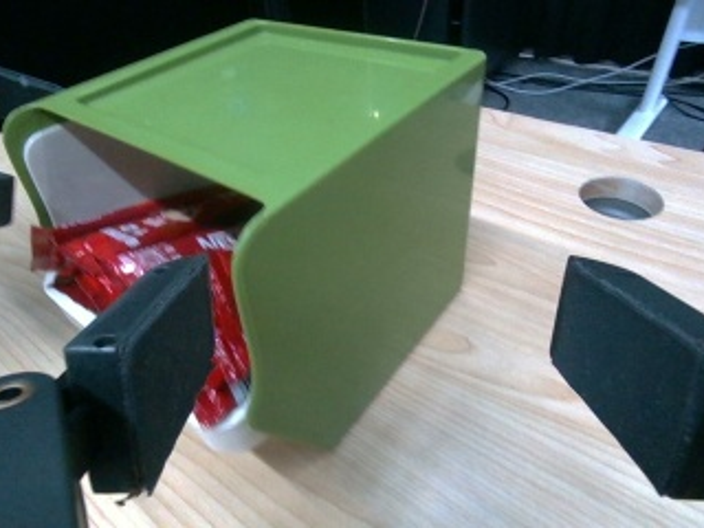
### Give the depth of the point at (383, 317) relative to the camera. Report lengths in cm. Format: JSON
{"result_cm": 19.5}

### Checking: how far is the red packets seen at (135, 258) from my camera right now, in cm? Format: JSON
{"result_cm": 18.2}

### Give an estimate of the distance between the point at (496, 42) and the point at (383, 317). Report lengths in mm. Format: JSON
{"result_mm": 1793}

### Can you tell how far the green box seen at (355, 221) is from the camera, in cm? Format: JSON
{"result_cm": 15.0}

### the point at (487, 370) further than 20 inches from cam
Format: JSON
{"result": false}

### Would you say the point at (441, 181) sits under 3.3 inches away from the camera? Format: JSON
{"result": false}

